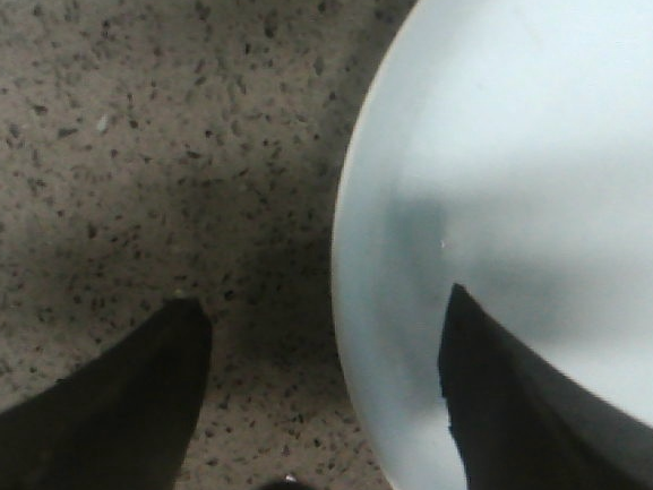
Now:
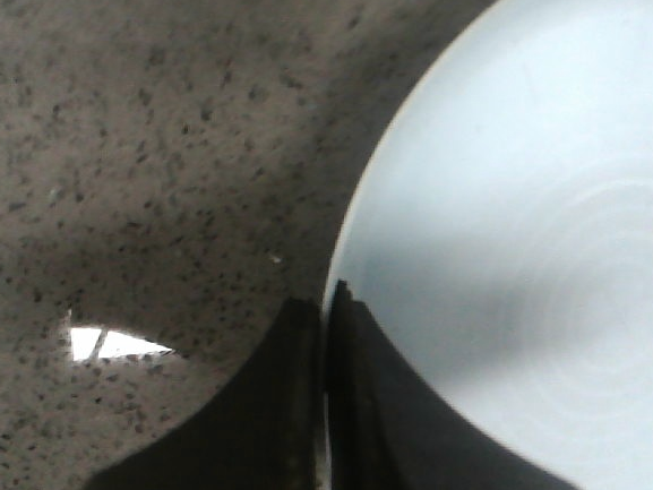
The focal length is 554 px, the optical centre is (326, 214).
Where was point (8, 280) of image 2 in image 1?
[60, 213]
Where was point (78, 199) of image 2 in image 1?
[133, 126]
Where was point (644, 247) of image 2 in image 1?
out of view
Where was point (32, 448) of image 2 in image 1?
hidden
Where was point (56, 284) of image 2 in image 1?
[111, 219]
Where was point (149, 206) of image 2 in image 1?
[210, 134]
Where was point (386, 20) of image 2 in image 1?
out of view
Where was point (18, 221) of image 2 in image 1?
[69, 148]
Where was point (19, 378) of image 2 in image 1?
[75, 319]
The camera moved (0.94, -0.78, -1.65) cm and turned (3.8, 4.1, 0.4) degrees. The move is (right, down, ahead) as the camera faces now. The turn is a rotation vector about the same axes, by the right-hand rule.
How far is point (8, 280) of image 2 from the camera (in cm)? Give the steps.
In image 1: (60, 213)
Lens distortion: small
Without the rotation = (60, 213) rotated by (-3.8, -4.1, -0.4) degrees = (9, 253)
Shift in y = 253 - 280 = -27 px
Pixels from centre = 253 - 214 = 39 px
Depth = (focal length * move down - pixels from centre * move ahead) / shift = (554 * (-0.78) - 39 * (-1.65)) / (-27) = (-432.12 - (-64.35)) / (-27) = -367.77 / (-27) = 13.6 cm
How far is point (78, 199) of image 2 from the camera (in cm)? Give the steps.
In image 1: (133, 126)
Lens distortion: small
Without the rotation = (133, 126) rotated by (-3.8, -4.1, -0.4) degrees = (89, 163)
Shift in y = 163 - 199 = -36 px
Pixels from centre = 163 - 214 = -51 px
Depth = (focal length * move down - pixels from centre * move ahead) / shift = (554 * (-0.78) - (-51) * (-1.65)) / (-36) = (-432.12 - 84.15) / (-36) = -516.27 / (-36) = 14.3 cm
